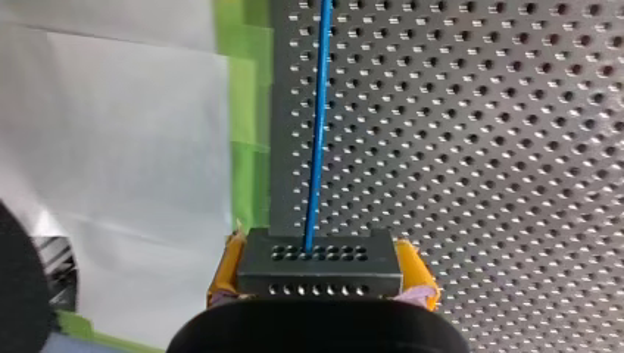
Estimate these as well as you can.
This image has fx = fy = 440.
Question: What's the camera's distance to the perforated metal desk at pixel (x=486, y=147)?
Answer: Approx. 36.4 centimetres.

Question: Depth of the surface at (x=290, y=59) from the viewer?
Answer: Approx. 37.4 centimetres.

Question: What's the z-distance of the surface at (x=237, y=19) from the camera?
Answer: Approx. 37.0 centimetres.

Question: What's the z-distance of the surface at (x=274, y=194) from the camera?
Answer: Approx. 44.7 centimetres.

